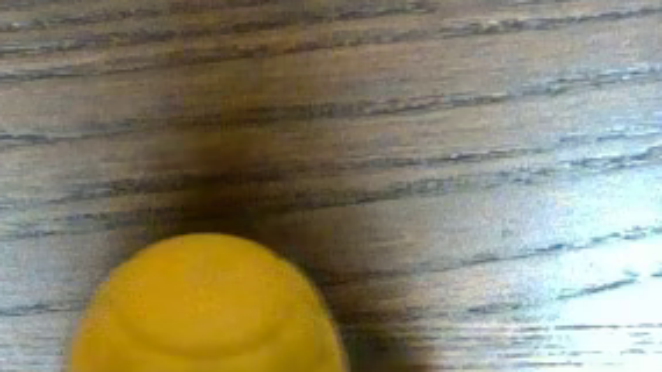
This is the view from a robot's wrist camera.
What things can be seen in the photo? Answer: A smooth, rounded object and a surface with wood grain are in view.
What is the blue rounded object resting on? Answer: The rounded object is yellow, not blue, and it appears to be on or just above a wood-grain surface.
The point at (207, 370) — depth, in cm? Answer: 6.2 centimeters
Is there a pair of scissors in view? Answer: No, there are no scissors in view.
